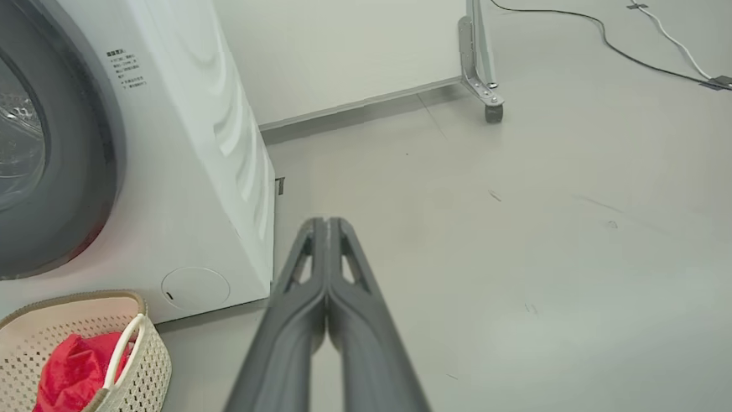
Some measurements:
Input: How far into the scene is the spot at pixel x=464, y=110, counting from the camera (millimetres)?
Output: approximately 1078 mm
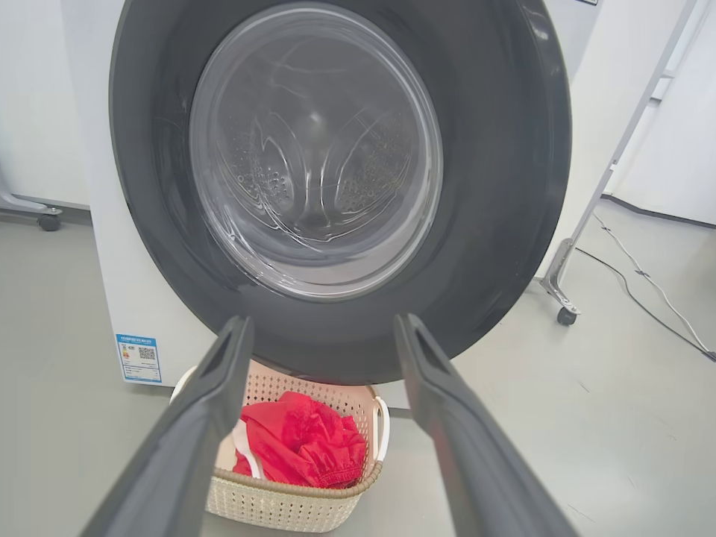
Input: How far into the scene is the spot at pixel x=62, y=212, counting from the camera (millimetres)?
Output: approximately 877 mm
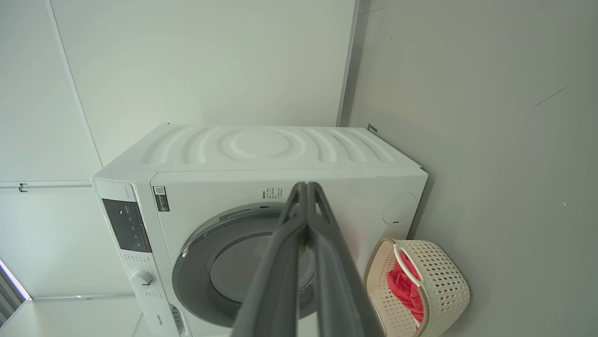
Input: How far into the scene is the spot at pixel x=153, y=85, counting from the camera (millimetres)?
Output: approximately 676 mm
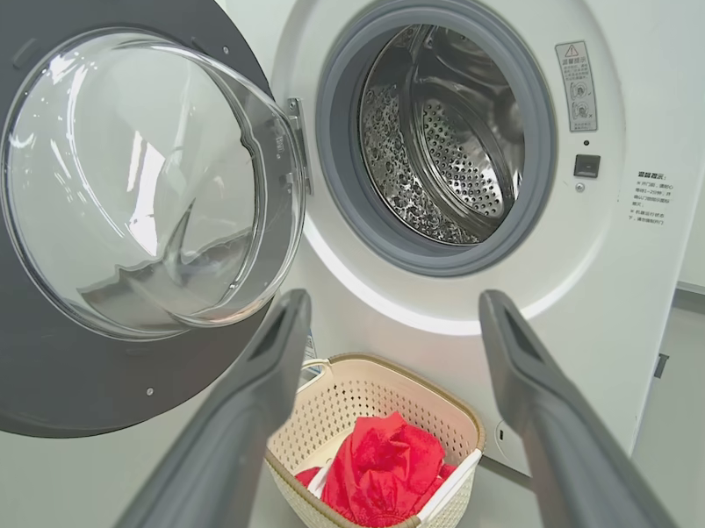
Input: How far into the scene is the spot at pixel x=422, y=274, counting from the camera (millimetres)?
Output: approximately 556 mm
